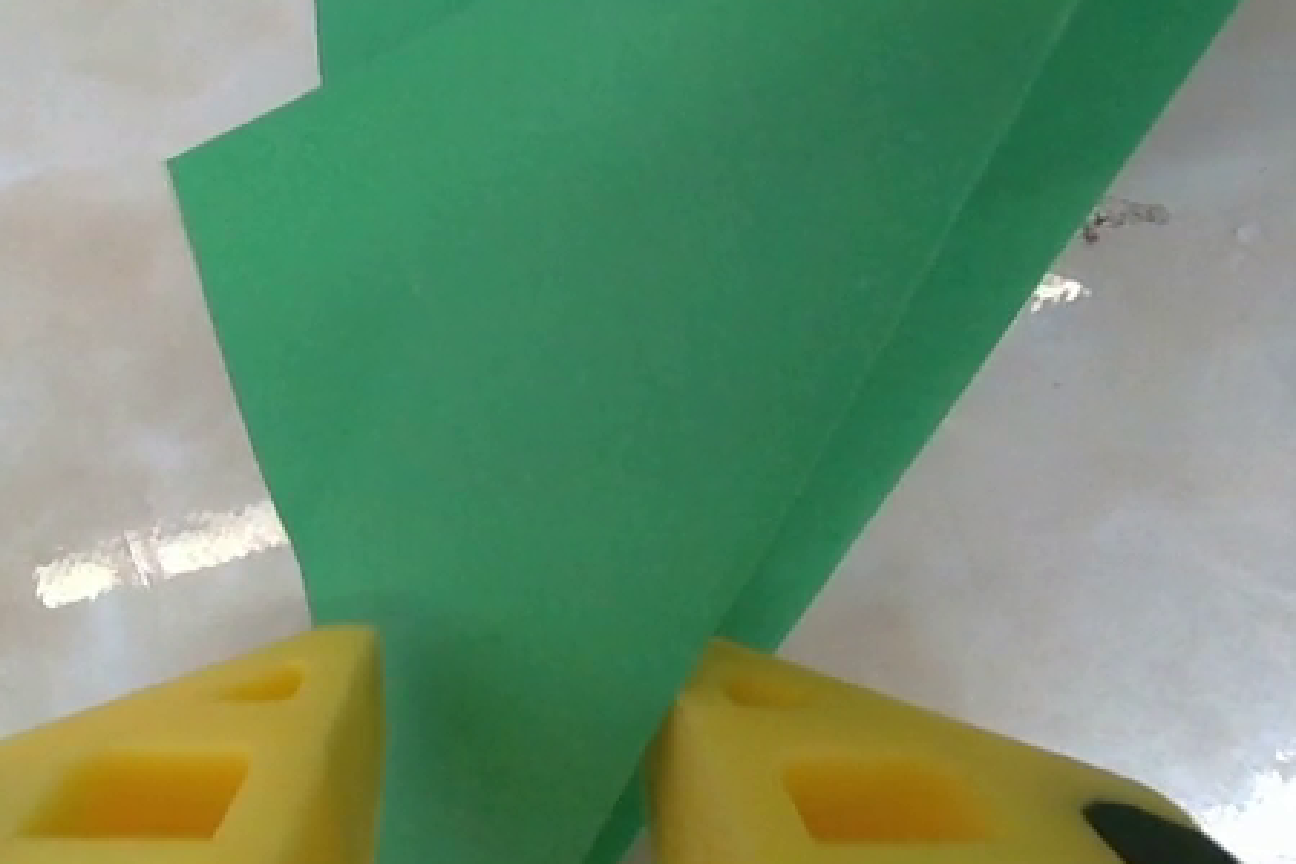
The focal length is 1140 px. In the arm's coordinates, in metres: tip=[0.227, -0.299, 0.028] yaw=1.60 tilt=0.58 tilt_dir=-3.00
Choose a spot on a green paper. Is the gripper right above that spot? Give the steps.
Green paper: pixel (649, 332)
Spot straight below the gripper: (516, 682)
Gap right in the picture ≈ 0.011 m
Gap up in the picture ≈ 0.029 m
Picture right, in the arm's axes = (cos(yaw), sin(yaw)) = (cos(1.60), sin(1.60)) = (-0.029, 1.000)
Picture up, in the arm's axes = (-sin(yaw), cos(yaw)) = (-1.000, -0.029)
Move = gap right * picture right + gap up * picture up = 0.011 * (-0.029, 1.000) + 0.029 * (-1.000, -0.029) = (-0.029, 0.010) m
Target = tip + move = (0.227, -0.299) + (-0.029, 0.010) = (0.198, -0.289) m
Length of the move = sqrt((-0.029)^2 + 0.010^2) = 0.031 m
Lined up (within 0.02 m)? 0.031 >= 0.02, so no
